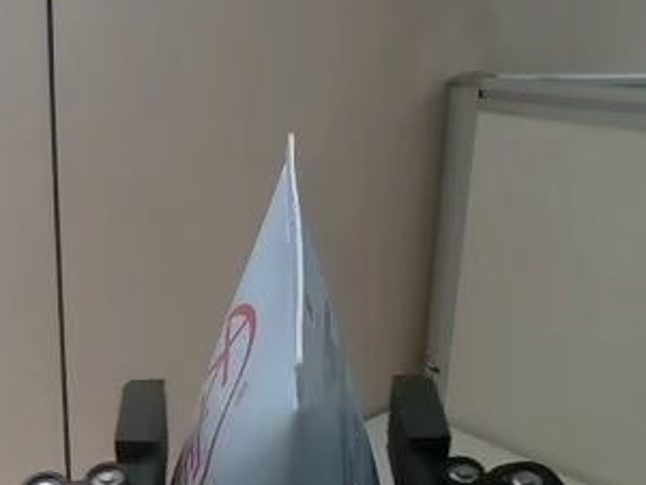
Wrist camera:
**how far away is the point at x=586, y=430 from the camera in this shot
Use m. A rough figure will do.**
Approximately 0.84 m.

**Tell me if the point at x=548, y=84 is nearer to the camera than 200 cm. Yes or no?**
Yes.

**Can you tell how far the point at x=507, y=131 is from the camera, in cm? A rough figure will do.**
Approximately 85 cm.

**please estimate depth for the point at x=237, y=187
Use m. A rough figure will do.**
Approximately 0.69 m.

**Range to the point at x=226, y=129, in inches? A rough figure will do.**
Approximately 26 in.

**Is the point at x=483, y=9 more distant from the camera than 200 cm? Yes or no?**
No.

